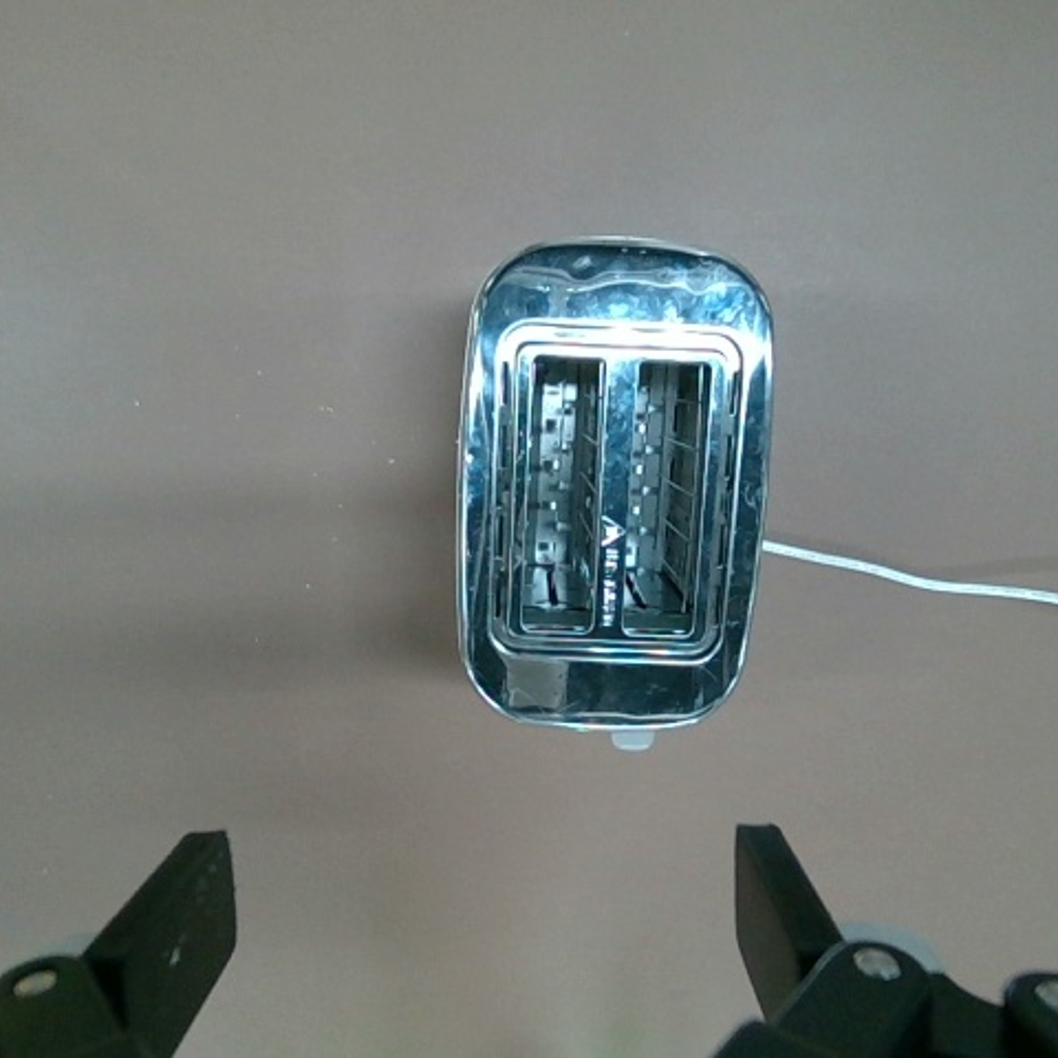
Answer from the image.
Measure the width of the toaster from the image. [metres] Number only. 0.154
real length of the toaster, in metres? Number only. 0.245
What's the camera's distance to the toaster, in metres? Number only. 0.426
